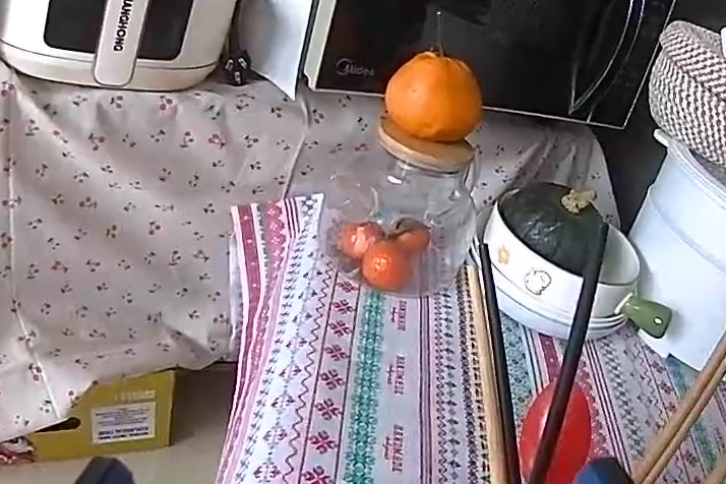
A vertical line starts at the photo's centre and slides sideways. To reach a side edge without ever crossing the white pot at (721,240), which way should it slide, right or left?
left

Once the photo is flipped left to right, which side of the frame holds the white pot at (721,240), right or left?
left

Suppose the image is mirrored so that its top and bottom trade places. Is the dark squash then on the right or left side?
right

